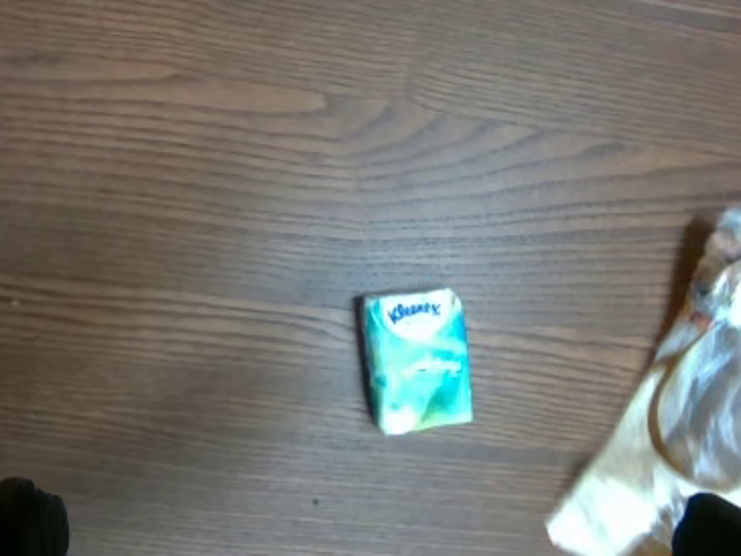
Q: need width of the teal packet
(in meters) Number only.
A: 0.054
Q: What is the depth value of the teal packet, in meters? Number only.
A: 0.358
